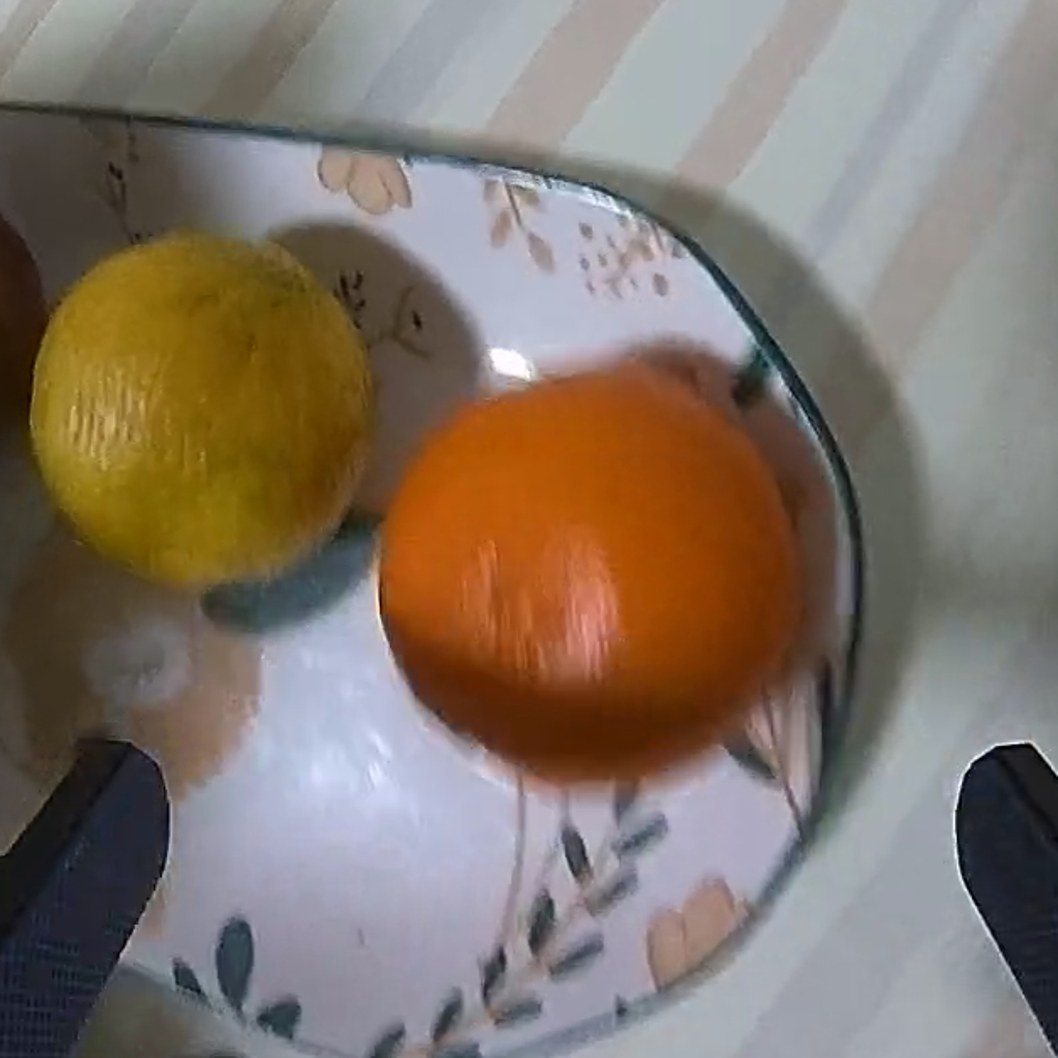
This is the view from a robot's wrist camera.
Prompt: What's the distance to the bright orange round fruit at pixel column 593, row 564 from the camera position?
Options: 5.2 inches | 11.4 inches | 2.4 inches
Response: 5.2 inches

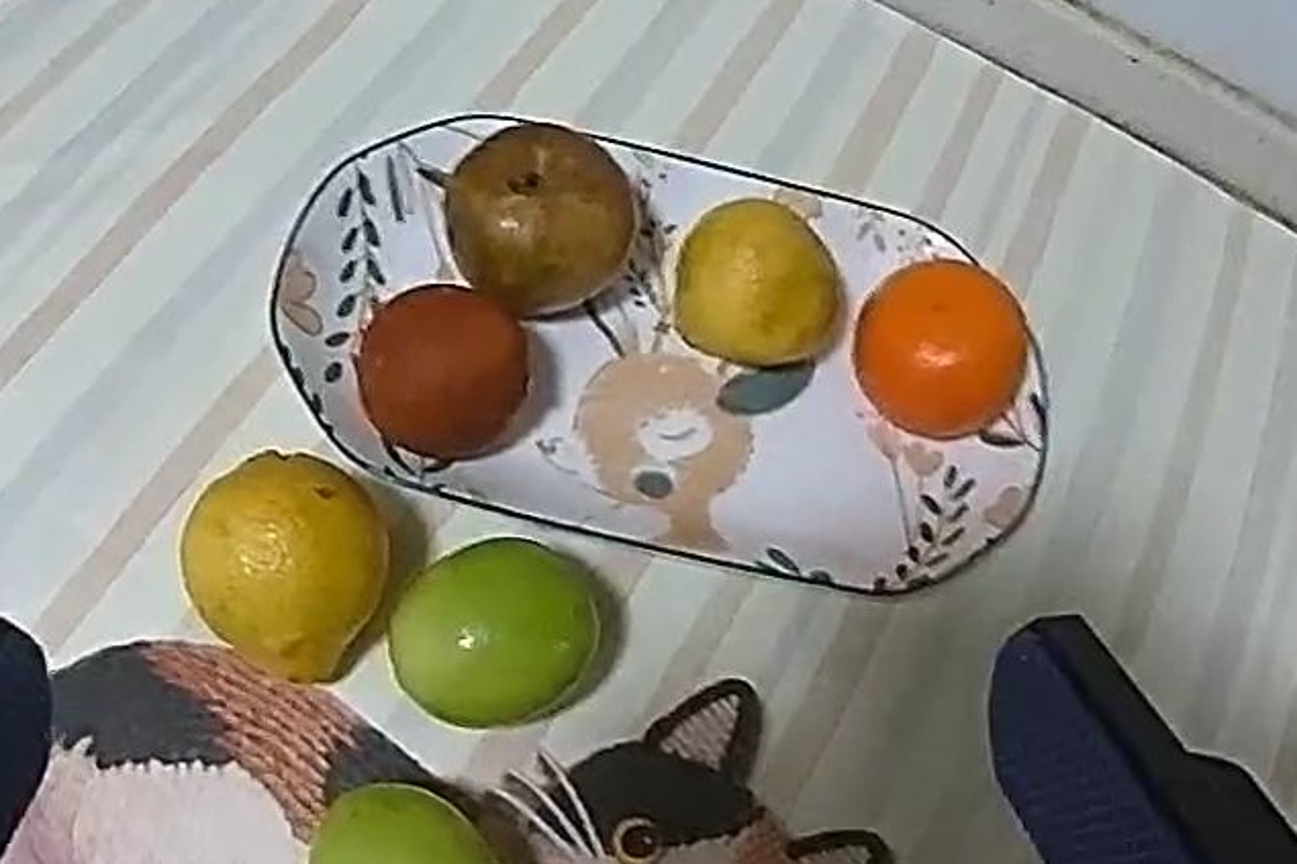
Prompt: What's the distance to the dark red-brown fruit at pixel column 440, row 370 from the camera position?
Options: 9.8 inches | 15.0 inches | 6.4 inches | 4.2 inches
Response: 15.0 inches

